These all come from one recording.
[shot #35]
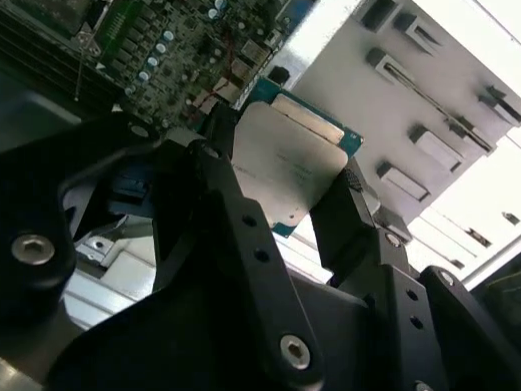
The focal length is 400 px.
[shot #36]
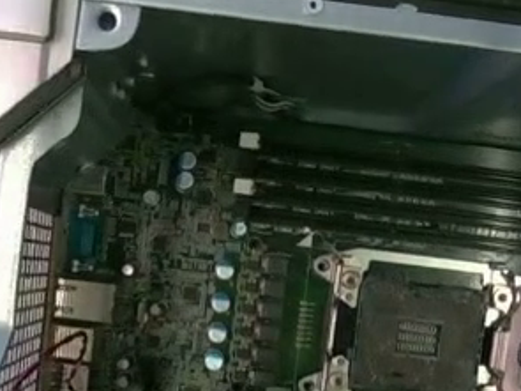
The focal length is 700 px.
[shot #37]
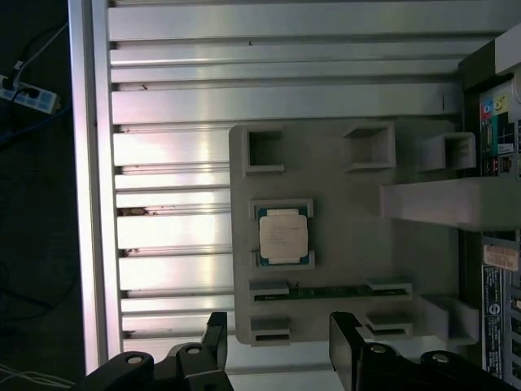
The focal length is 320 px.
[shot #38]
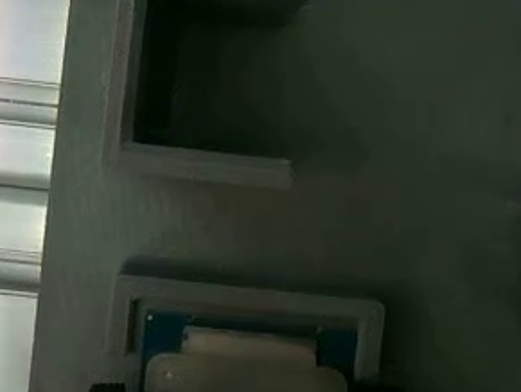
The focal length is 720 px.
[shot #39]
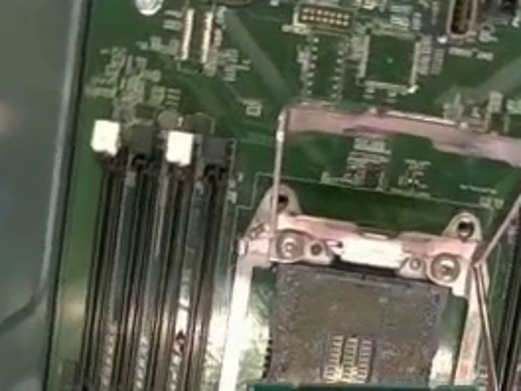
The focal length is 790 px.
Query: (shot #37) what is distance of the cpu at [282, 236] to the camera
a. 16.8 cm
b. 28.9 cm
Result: b. 28.9 cm
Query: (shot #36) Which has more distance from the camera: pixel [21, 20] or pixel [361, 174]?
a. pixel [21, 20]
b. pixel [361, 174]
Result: b. pixel [361, 174]
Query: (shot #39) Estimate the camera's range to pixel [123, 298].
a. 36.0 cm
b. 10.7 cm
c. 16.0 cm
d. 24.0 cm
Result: d. 24.0 cm
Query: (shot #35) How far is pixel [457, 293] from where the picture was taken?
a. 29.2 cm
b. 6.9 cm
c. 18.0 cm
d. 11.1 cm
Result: d. 11.1 cm
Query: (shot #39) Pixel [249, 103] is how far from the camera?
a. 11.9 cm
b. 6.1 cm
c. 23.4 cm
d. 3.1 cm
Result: c. 23.4 cm
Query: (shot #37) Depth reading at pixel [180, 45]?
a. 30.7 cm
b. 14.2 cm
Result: a. 30.7 cm
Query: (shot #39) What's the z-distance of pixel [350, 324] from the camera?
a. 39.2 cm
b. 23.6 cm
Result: b. 23.6 cm
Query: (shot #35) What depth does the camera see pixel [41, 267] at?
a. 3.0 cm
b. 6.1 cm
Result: b. 6.1 cm
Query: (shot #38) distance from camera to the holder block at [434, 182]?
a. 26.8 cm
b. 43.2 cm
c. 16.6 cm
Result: c. 16.6 cm
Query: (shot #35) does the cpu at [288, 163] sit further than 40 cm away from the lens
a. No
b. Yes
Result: a. No
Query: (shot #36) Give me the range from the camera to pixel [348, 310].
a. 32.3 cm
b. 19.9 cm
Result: a. 32.3 cm
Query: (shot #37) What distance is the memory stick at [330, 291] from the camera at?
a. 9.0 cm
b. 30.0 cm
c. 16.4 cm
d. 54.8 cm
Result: b. 30.0 cm
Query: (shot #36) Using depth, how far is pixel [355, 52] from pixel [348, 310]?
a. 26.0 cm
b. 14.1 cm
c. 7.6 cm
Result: b. 14.1 cm
